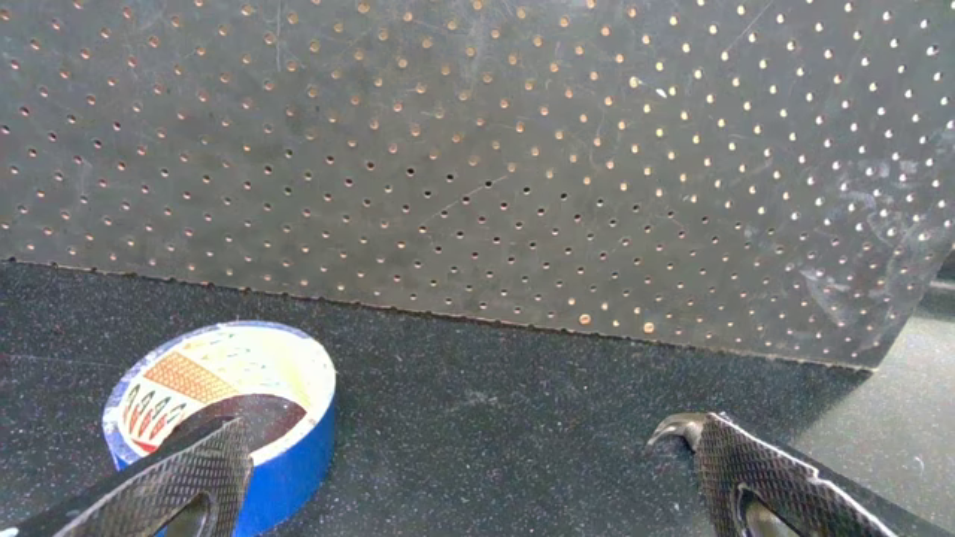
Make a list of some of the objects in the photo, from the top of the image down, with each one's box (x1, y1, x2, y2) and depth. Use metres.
1. black perforated metal panel: [0, 0, 955, 365], 0.329 m
2. blue tape roll: [103, 321, 336, 537], 0.234 m

